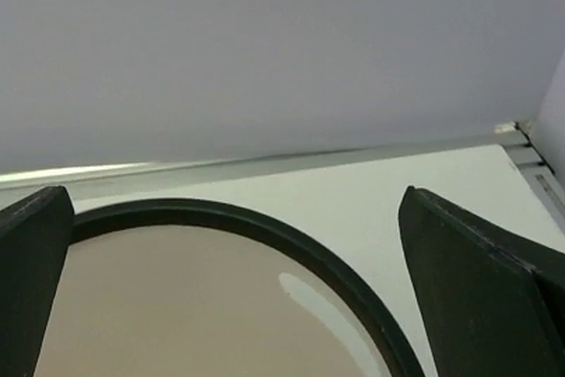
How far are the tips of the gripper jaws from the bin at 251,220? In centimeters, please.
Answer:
9.0 cm
